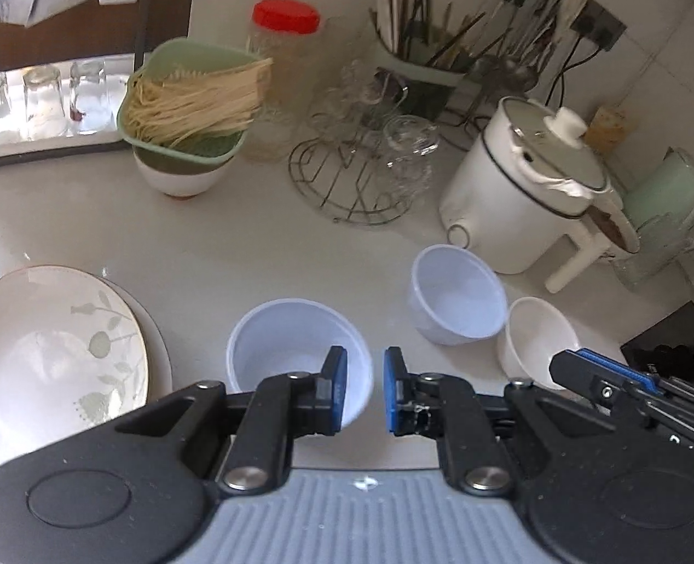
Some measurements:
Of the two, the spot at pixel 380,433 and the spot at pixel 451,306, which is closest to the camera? spot at pixel 380,433
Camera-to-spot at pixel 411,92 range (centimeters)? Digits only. 58.2
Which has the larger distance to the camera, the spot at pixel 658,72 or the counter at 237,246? spot at pixel 658,72
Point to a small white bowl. 536,339
